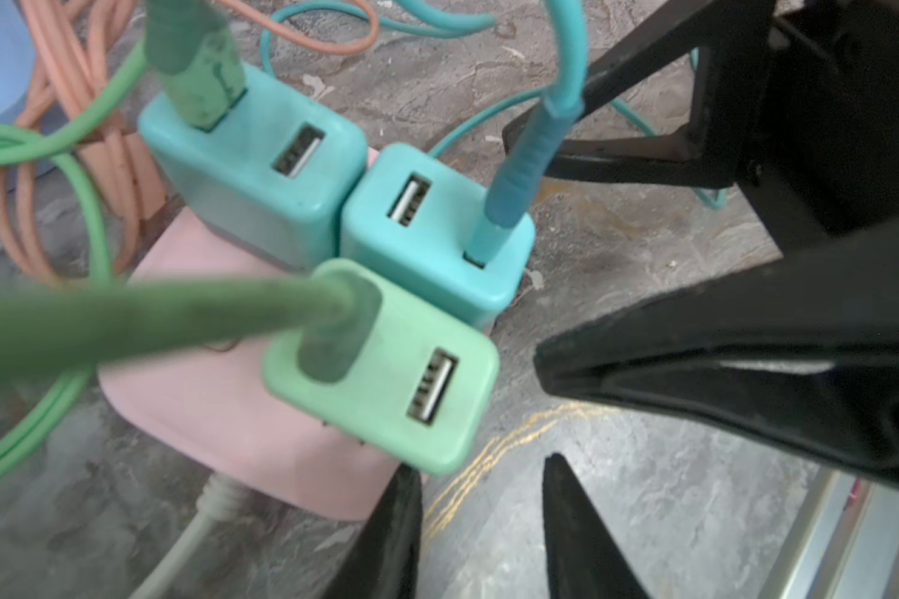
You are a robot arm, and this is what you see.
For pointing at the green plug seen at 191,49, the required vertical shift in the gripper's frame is up.
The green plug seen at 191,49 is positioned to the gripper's left.
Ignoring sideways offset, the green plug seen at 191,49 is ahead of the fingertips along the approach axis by 12 mm.
